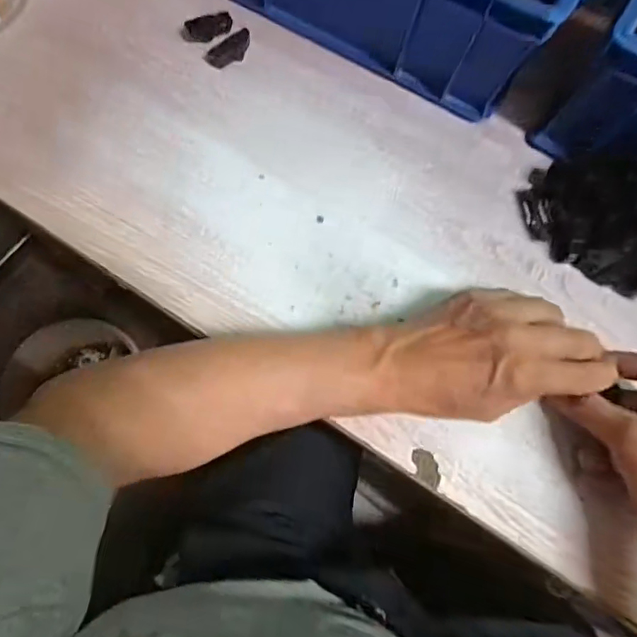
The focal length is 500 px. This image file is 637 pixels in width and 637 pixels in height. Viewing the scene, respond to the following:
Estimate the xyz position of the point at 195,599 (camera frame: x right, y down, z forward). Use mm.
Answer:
(-98, 209, 395)

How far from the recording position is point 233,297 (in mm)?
406

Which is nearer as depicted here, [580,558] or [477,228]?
[580,558]

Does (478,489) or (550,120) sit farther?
(550,120)

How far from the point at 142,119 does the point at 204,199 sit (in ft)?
0.344

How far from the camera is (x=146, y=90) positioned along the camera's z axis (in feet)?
1.462

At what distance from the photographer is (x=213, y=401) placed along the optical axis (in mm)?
331

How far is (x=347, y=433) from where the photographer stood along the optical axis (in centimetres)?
40.4

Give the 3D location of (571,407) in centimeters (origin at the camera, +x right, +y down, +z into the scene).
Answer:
(17.1, 5.7, 39.3)

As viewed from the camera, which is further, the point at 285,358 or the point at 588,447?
the point at 588,447

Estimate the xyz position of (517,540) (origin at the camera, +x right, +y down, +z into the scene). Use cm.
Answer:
(13.1, 14.8, 39.4)

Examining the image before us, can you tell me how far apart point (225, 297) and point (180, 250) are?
5.8cm

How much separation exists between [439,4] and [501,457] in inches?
13.53

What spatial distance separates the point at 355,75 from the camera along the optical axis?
0.466 meters

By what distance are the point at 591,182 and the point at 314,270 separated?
0.228 metres

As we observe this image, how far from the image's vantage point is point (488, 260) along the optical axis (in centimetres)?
43.9

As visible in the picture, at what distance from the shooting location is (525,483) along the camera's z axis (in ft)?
1.330

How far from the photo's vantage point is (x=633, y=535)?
0.396 meters

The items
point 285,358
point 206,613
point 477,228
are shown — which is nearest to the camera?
point 285,358

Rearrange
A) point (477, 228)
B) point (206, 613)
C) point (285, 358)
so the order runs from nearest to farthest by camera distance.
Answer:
point (285, 358) < point (206, 613) < point (477, 228)

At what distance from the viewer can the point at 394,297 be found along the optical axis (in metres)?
0.422

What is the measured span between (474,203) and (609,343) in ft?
0.497

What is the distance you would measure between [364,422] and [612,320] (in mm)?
216
